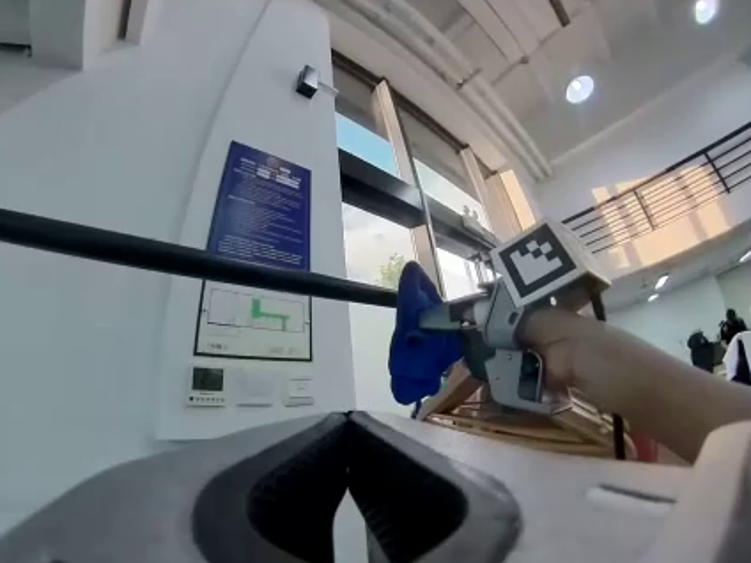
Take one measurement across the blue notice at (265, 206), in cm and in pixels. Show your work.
True size ≈ 28.5 cm
Edges: (216, 197), (309, 215)
Size in the image = sqrt((309 - 216)^2 + (215 - 197)^2) = 95 px
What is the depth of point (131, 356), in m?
0.461
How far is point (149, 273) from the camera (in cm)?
53.1
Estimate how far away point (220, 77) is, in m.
0.837
